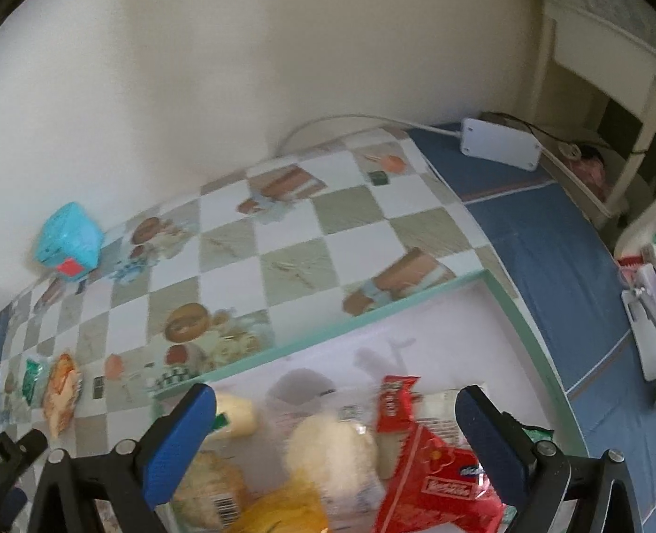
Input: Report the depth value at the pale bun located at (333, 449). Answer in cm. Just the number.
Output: 13.5
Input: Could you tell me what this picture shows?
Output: An open two-jawed gripper with blue pads hovers over a green-rimmed white tray of packaged foods, on a table with a checkered, food-patterned cover against a pale wall.
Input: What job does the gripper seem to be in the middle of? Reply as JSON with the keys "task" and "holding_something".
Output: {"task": "sorting or moving packaged food items between a table and a tray", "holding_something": false}
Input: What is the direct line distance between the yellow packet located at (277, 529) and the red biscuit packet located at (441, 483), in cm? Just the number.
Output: 8.8
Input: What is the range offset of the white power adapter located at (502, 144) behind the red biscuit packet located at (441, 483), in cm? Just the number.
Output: 20.6
